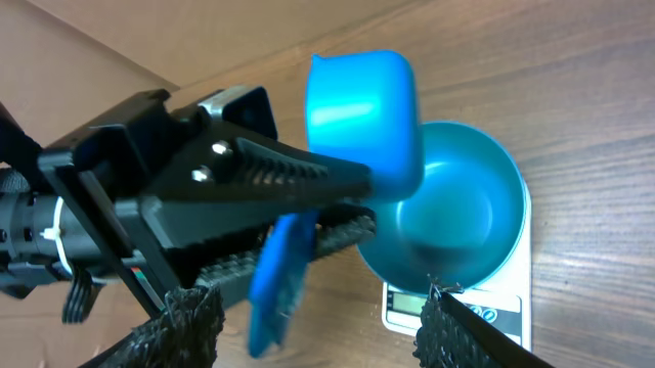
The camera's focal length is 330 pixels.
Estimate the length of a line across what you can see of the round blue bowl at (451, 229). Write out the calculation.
True size ≈ 15.9 cm
Edge pixels: (401, 289), (497, 142)
Size in the image = √((497 - 401)² + (289 - 142)²) = 176 px
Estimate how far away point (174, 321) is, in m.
0.07
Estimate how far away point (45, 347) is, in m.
0.71
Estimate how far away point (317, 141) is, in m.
0.15
